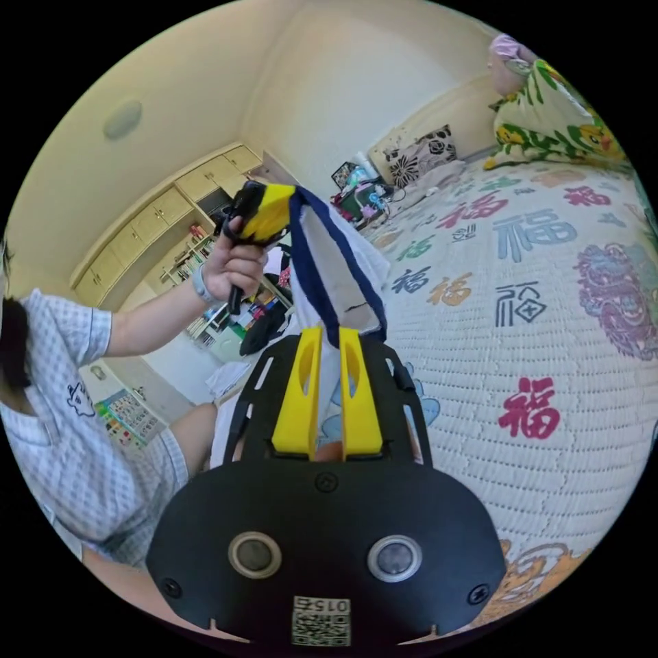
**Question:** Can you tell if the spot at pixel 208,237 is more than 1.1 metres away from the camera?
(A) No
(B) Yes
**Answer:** B

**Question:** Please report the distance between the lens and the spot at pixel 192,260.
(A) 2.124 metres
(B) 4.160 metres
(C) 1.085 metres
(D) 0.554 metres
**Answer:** A

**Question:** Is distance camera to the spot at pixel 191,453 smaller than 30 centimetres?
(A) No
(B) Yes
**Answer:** A

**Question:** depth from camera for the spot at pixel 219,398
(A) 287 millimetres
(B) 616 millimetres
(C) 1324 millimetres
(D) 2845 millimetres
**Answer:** B

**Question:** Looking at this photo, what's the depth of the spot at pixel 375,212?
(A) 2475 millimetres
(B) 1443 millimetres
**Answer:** B

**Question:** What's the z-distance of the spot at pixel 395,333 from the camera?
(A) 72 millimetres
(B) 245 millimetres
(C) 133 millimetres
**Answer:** B

